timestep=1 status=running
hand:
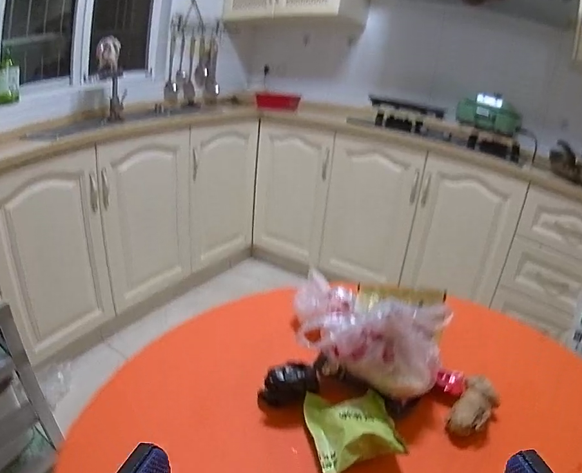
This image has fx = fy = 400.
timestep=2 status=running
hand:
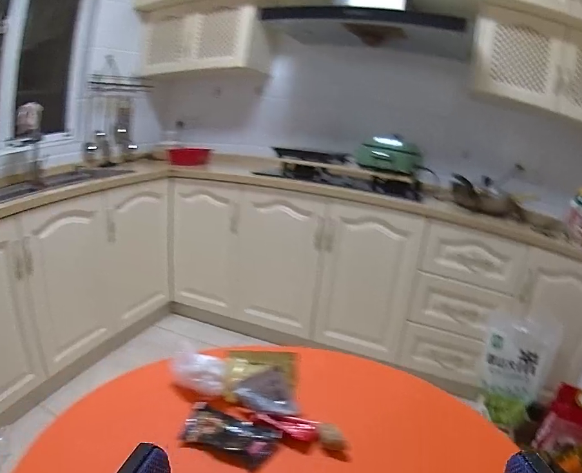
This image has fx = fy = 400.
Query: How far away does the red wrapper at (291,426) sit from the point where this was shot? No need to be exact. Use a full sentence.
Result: Looking through the camera, the red wrapper at (291,426) is about 0.4 m away.
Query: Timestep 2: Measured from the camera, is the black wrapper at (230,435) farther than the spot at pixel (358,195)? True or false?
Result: false
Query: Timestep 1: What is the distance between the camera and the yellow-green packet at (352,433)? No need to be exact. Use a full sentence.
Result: Relative to the camera, the yellow-green packet at (352,433) sits at a depth of 0.3 m.
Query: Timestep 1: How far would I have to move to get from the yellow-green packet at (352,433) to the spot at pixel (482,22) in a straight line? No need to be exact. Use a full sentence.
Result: Going straight from the yellow-green packet at (352,433) to the spot at pixel (482,22) covers 2.2 m.
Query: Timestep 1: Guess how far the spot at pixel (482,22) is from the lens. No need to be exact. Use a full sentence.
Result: By my estimate, the spot at pixel (482,22) is 1.8 m from the camera.
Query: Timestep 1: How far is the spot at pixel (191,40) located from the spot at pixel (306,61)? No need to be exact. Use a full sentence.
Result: The real-world distance between the spot at pixel (191,40) and the spot at pixel (306,61) is approximately 0.7 m.
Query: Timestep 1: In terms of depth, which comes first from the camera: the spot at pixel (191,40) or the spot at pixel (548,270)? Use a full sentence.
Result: Checking the spot at pixel (191,40) against the spot at pixel (548,270), the one with less depth is the spot at pixel (548,270).
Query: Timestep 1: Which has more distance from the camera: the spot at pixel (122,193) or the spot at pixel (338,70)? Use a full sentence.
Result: For the spot at pixel (338,70) versus the spot at pixel (122,193), the deeper object is the spot at pixel (338,70).
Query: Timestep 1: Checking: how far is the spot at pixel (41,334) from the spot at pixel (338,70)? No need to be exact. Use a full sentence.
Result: The vector from the spot at pixel (41,334) to the spot at pixel (338,70) has a length of 2.1 m.
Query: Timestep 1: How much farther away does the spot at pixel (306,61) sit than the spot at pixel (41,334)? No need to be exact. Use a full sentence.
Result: From the viewpoint, the spot at pixel (306,61) is farther than the spot at pixel (41,334) by approximately 1.2 m.
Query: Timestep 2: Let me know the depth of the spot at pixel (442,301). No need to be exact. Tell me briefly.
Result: The depth of the spot at pixel (442,301) is 1.6 m.
